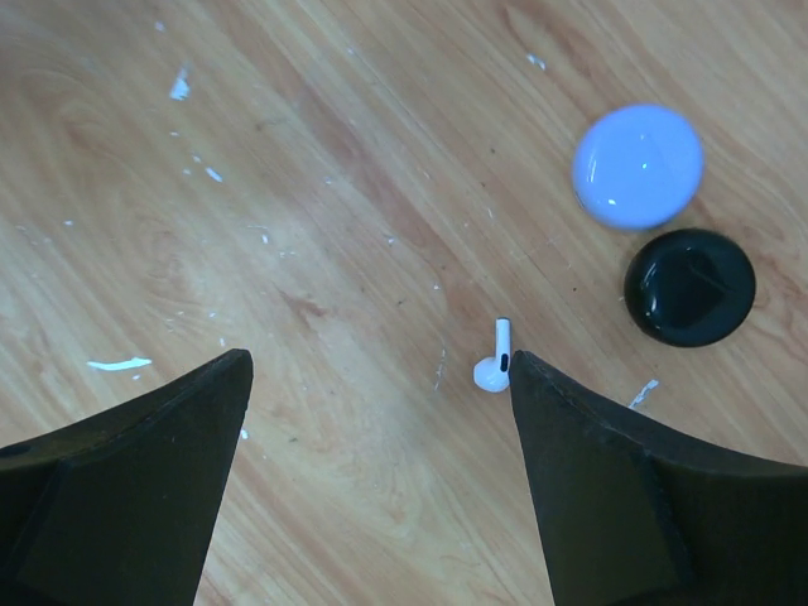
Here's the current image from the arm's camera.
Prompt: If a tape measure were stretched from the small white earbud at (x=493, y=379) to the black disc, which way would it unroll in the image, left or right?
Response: right

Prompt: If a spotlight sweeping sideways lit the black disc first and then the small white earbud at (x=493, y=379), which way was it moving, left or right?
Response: left

